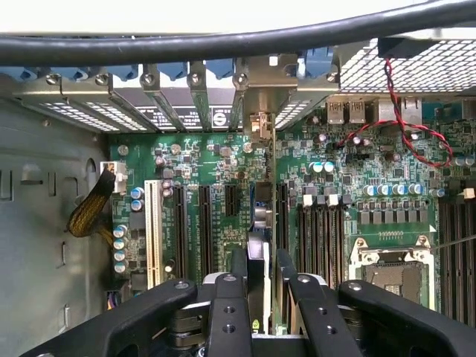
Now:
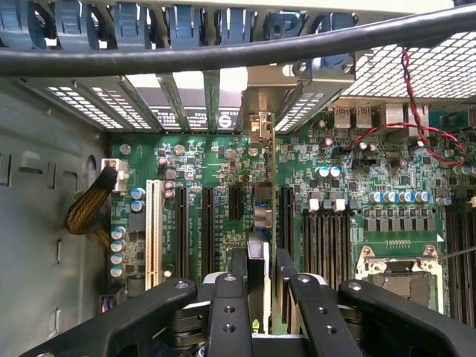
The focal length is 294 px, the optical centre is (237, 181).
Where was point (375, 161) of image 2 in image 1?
[369, 155]
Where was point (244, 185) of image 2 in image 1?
[239, 182]
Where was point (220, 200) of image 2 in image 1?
[217, 197]
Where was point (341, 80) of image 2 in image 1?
[326, 89]
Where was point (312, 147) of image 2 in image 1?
[306, 143]
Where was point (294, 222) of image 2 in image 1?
[289, 216]
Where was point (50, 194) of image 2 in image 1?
[52, 201]
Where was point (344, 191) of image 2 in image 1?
[338, 185]
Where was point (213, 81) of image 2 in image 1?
[200, 93]
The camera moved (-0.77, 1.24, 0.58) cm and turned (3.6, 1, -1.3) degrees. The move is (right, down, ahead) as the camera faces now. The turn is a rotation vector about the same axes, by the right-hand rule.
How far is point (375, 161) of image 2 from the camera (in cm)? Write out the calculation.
Same point in image 1: (369, 155)
Lens distortion: small
Corrected for the turn = (369, 155) rotated by (-3.6, -1, 1.3) degrees = (363, 177)
Shift in y = 177 - 161 = 16 px
Pixels from centre = 177 - 181 = -4 px
Depth = (focal length × move down - pixels from centre × move ahead) / shift = (294 × 1.24 - (-4) × 0.58) / 16 = (364.56 - (-2.32)) / 16 = 366.88 / 16 = 22.9 cm
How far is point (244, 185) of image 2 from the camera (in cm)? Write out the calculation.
Same point in image 1: (239, 182)
Lens distortion: small
Corrected for the turn = (239, 182) rotated by (-3.6, -1, 1.3) degrees = (234, 200)
Shift in y = 200 - 185 = 15 px
Pixels from centre = 200 - 181 = 19 px
Depth = (focal length × move down - pixels from centre × move ahead) / shift = (294 × 1.24 - 19 × 0.58) / 15 = (364.56 - 11.02) / 15 = 353.54 / 15 = 23.6 cm
